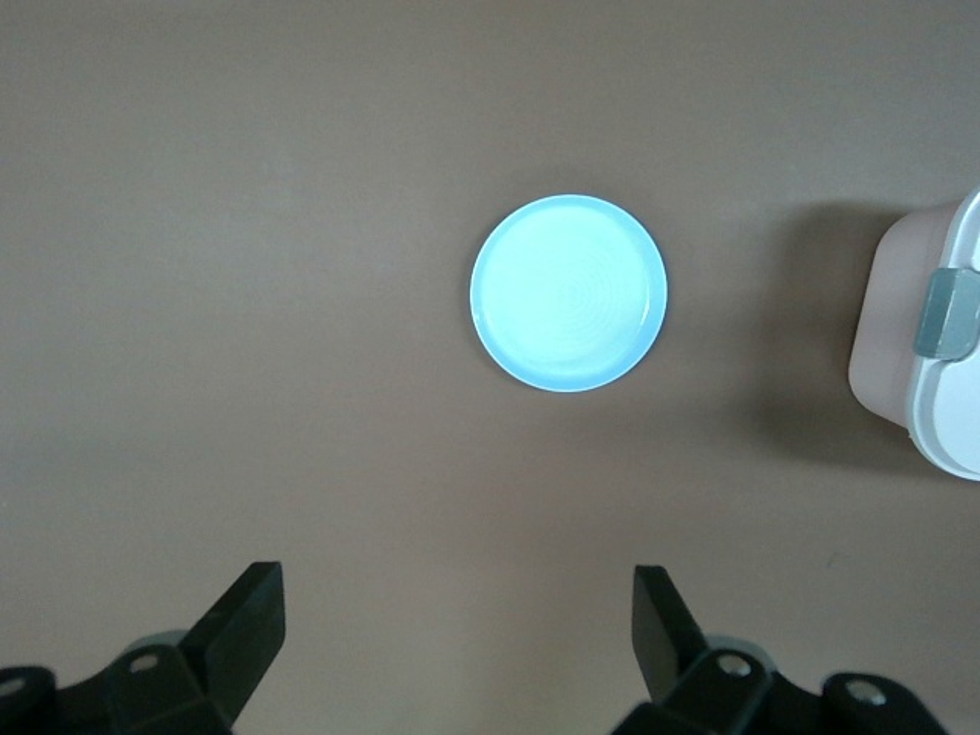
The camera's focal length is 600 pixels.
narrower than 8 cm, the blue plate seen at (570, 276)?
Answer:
No.
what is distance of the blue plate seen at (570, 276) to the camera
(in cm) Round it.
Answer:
58 cm.
